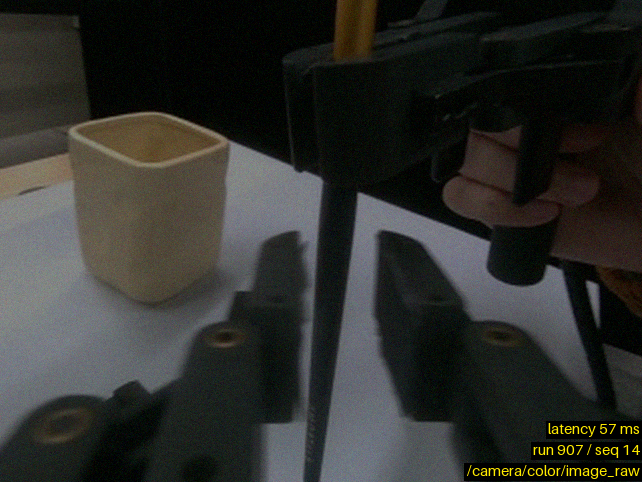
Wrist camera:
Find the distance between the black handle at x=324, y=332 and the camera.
102 mm.
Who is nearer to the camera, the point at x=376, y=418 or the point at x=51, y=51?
The point at x=376, y=418.
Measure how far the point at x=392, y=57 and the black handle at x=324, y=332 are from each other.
61 mm.
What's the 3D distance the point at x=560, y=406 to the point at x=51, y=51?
1761 mm.
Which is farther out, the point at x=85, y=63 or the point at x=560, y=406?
The point at x=85, y=63.
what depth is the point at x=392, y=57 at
81 mm.
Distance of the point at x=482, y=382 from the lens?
65 mm.
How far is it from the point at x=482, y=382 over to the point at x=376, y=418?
219 mm.
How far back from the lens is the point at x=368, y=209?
504 mm.
